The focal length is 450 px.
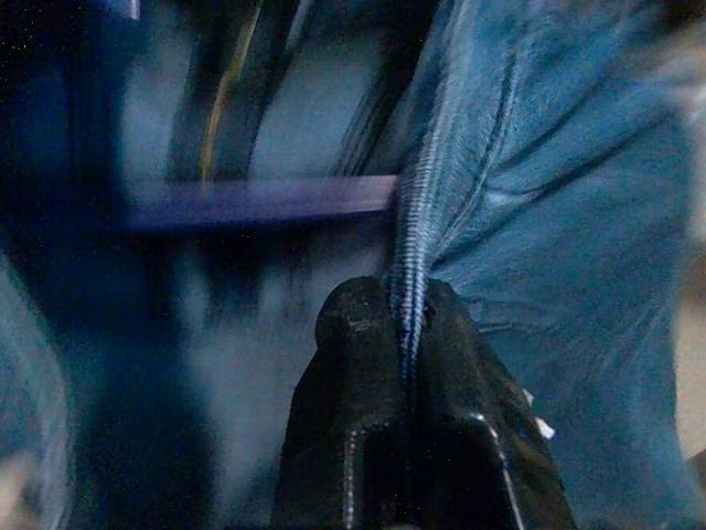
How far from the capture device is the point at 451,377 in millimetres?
66

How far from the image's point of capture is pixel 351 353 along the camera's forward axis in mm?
65

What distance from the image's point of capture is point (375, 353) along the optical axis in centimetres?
6.6

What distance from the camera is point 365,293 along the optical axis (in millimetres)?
76

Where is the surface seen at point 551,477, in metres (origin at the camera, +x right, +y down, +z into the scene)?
(0.024, 0.026, 0.056)

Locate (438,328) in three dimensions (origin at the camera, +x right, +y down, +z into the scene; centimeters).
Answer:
(1.3, 1.1, 7.4)

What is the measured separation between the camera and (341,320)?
71 mm

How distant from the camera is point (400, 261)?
83 mm

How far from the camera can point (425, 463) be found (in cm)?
6.4

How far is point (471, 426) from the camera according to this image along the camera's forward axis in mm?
61

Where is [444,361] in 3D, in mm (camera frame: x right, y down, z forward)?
(13, 15, 69)

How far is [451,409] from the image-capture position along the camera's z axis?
6.2cm
